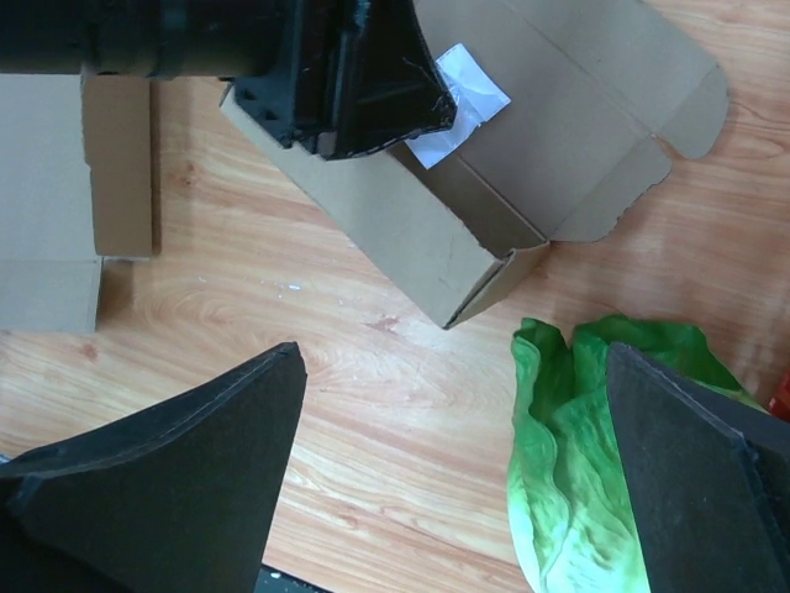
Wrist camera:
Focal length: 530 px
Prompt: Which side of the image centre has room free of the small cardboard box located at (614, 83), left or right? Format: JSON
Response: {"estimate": "left"}

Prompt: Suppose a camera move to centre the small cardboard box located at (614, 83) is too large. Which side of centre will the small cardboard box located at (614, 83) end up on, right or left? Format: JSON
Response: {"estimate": "left"}

